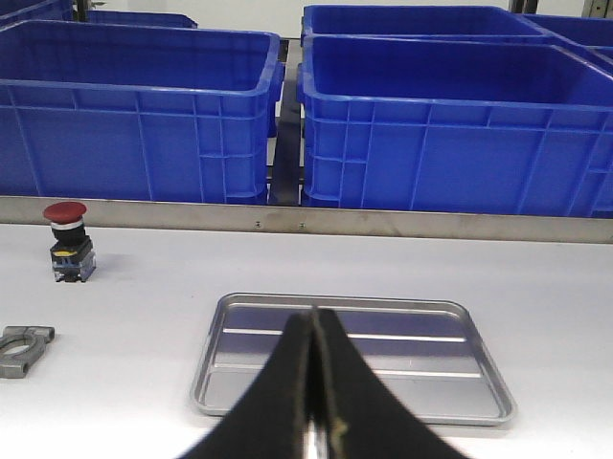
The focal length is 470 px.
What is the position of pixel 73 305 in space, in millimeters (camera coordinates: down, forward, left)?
(83, 452, 219)

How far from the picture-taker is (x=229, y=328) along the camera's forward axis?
42.5cm

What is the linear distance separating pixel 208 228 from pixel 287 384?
0.545 metres

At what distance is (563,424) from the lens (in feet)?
1.128

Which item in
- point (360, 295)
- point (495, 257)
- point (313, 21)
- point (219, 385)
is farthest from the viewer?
point (313, 21)

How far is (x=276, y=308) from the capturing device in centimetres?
45.5

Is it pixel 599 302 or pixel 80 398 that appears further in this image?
pixel 599 302

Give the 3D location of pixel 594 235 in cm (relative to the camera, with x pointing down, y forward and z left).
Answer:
(2.2, 61.1, -37.3)

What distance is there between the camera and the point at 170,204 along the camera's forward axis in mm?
597

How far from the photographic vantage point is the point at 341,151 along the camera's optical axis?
0.569 meters

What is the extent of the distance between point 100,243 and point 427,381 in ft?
1.319

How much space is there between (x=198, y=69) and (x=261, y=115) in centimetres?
31.5

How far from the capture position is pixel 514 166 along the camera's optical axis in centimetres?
56.9

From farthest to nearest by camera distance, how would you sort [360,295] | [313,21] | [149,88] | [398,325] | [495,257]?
1. [313,21]
2. [495,257]
3. [149,88]
4. [360,295]
5. [398,325]

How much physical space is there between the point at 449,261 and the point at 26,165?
1.712 feet

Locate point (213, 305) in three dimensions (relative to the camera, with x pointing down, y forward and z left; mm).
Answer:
(85, 460, 88)

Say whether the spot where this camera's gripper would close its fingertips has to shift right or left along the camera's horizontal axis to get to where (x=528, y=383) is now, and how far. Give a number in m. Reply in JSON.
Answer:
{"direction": "right", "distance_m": 0.176}

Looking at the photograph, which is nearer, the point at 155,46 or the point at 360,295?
the point at 360,295

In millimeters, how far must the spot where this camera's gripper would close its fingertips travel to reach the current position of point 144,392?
287

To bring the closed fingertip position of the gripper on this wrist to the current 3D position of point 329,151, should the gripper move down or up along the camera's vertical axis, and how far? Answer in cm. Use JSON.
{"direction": "up", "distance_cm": 11.3}

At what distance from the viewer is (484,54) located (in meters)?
0.786

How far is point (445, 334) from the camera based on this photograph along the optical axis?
42.7 cm

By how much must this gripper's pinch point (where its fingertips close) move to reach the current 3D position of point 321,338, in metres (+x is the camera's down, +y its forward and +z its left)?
(-0.007, -0.019, -0.001)

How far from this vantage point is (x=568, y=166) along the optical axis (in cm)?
56.7

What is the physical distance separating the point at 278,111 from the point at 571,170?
1.760 feet

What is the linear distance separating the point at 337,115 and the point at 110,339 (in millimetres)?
332
